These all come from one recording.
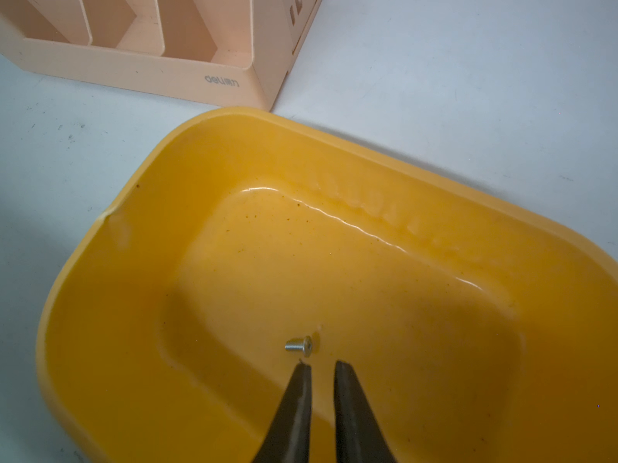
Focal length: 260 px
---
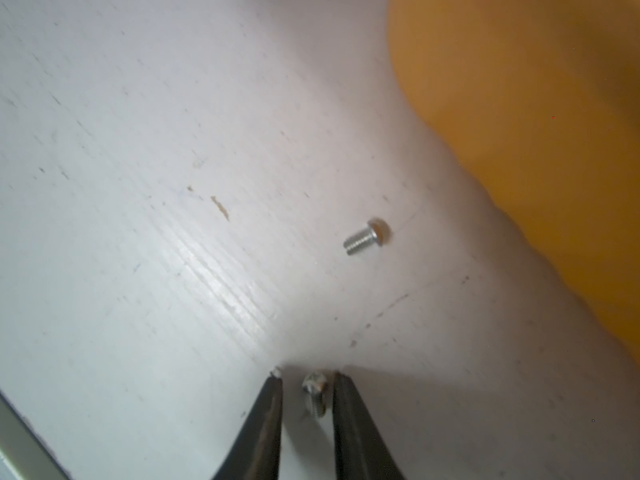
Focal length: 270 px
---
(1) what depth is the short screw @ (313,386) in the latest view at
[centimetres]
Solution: 9.6
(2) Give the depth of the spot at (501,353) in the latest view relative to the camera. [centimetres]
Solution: 9.7
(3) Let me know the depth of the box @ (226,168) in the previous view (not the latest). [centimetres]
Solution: 19.2
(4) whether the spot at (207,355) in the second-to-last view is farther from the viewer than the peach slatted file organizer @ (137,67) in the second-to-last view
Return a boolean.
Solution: False
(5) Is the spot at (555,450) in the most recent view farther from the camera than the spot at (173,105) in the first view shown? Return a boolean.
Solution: False
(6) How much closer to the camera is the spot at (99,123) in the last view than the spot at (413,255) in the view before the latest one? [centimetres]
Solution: 7.3
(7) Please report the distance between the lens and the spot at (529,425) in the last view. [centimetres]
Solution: 9.8
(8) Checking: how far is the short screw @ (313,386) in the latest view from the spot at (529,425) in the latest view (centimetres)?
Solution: 7.4
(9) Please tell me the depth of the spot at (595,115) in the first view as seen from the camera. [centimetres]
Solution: 18.6
